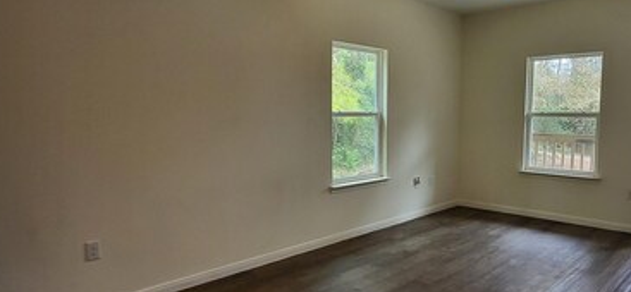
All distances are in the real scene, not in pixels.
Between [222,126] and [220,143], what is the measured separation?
13 cm

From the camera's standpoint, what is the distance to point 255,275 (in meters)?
3.53

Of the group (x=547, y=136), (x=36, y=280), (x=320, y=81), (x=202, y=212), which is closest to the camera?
(x=36, y=280)

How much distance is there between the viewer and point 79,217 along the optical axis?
286 centimetres

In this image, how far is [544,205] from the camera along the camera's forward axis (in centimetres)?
499

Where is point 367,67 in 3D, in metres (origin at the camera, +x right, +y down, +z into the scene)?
(0.55, -0.80, 4.62)

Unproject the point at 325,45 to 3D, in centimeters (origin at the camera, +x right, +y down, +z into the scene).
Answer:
(11, -90, 410)

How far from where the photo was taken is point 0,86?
2.56 m

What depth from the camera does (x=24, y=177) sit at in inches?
105

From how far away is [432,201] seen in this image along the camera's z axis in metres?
5.47

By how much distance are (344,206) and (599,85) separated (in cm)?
302

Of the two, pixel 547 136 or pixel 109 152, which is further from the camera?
pixel 547 136

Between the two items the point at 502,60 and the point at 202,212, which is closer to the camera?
the point at 202,212

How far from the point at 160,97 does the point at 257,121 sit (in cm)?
77

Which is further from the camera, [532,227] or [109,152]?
[532,227]

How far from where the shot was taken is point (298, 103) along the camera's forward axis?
12.9 ft

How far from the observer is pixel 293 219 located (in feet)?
13.0

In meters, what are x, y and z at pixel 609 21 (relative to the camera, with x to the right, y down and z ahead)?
(3.04, -1.29, 4.36)

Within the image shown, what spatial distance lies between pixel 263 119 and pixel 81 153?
4.25 feet

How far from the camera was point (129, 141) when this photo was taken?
3014mm

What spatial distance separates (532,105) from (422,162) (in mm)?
1478

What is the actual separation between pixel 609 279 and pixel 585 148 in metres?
2.00

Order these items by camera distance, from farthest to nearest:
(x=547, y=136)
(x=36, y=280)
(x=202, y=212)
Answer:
(x=547, y=136), (x=202, y=212), (x=36, y=280)
